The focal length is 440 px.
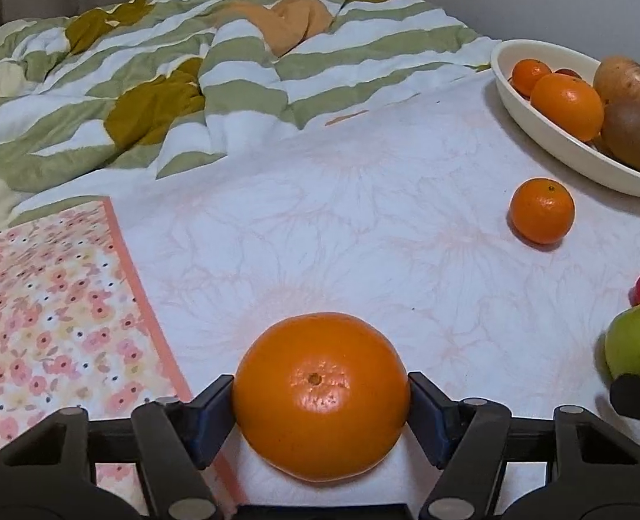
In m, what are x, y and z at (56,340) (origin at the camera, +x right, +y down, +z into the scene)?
(-0.123, 0.036, 0.177)

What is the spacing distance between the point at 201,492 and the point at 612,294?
0.237 meters

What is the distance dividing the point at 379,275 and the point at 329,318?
7.3 centimetres

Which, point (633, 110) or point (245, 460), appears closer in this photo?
point (245, 460)

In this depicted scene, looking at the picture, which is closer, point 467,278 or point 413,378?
point 413,378

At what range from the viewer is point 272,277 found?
0.678 feet

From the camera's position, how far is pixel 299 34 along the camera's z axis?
2.496 ft

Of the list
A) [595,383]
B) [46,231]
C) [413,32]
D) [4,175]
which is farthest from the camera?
[413,32]

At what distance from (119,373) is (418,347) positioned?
0.131 meters

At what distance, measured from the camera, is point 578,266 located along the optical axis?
0.222 m

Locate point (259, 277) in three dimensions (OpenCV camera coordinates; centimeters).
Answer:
(-2.9, 0.8, 20.6)

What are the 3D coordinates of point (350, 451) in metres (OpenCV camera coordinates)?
(0.009, 0.056, 0.120)

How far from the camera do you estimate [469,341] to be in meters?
0.190

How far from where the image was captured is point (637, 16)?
1.999ft

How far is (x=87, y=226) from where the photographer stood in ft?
0.770

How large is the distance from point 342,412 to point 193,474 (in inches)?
2.23

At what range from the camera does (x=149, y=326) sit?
18.6 centimetres

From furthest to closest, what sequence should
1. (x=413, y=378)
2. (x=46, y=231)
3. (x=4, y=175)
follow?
1. (x=4, y=175)
2. (x=46, y=231)
3. (x=413, y=378)

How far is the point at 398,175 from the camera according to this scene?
10.00 inches

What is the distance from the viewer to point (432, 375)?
17.9 centimetres

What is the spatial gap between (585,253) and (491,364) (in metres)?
0.106

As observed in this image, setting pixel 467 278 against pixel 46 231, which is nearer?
pixel 467 278

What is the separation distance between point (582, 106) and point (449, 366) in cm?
21.6
